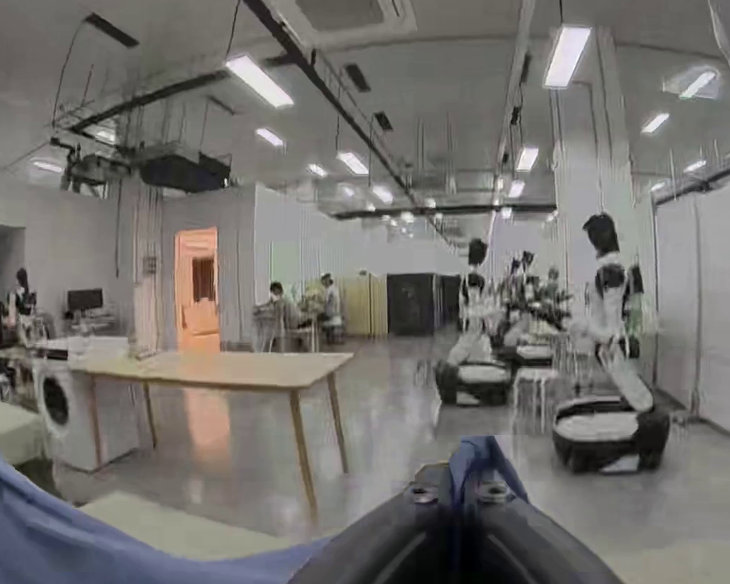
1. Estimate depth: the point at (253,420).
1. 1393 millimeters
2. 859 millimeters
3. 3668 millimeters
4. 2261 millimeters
3.
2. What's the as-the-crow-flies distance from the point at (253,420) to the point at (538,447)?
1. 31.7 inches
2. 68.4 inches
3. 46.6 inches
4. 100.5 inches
4.
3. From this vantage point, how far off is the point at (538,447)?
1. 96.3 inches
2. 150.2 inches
1.
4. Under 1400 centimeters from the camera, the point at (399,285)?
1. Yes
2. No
1.
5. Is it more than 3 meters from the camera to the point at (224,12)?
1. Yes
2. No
1.
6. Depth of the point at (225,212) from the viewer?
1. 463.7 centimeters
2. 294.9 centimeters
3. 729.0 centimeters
3.
